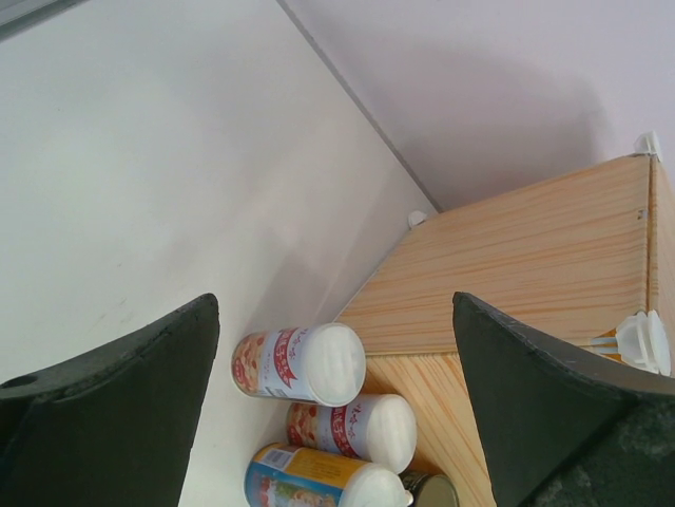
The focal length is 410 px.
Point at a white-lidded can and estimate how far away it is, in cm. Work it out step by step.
Location: (314, 364)
Endpoints: (299, 329), (299, 399)
Apparent size = 399 − 329 = 70 px
True size ≈ 5.7 cm
Distance = focal length × true size ÷ apparent size = 410 × 5.7 ÷ 70 = 33.4 cm
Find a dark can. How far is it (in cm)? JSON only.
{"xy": [432, 490], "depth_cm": 39.8}
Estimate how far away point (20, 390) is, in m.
0.068
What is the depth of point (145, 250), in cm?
36.8
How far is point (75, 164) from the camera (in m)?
0.344
